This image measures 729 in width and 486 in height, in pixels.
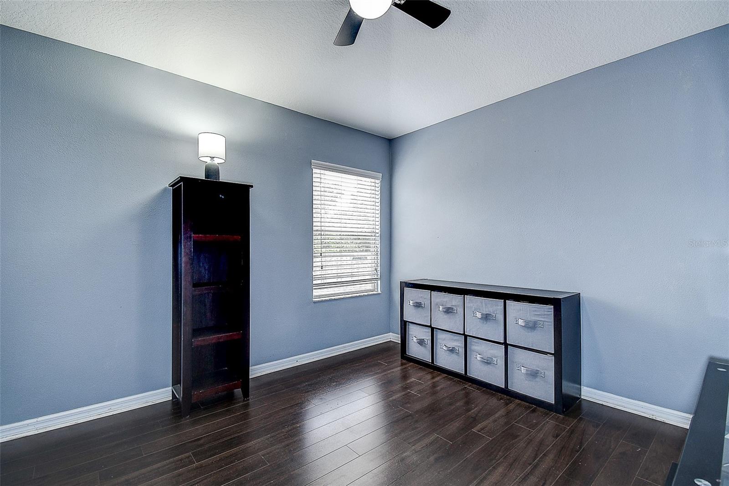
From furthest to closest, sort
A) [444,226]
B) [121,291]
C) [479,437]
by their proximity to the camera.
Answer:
1. [444,226]
2. [121,291]
3. [479,437]

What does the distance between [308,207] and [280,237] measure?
1.45 feet

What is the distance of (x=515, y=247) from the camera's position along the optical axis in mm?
3102

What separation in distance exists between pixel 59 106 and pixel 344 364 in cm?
300

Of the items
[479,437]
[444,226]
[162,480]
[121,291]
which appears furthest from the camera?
[444,226]

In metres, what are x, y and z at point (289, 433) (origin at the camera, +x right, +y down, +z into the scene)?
(-0.47, 1.20, 2.15)

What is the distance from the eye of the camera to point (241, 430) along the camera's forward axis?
86.4 inches

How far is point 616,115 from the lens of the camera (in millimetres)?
2531

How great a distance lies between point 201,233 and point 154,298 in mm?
597

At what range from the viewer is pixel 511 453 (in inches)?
76.2

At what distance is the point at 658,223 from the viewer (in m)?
2.35

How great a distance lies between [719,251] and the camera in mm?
2127

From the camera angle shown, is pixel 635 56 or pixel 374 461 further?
pixel 635 56

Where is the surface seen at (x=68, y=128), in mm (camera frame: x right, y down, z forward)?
(-2007, -779, 2312)

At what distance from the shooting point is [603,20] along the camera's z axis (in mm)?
2072

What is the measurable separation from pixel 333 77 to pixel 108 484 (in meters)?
2.95

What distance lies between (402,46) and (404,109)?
3.49 feet

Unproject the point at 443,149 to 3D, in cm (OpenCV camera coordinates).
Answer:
(86, -101, 370)

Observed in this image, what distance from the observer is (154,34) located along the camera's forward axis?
222cm

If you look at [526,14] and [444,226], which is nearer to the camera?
[526,14]

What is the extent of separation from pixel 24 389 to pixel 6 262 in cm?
81

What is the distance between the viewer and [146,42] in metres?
2.30

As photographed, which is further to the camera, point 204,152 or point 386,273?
point 386,273
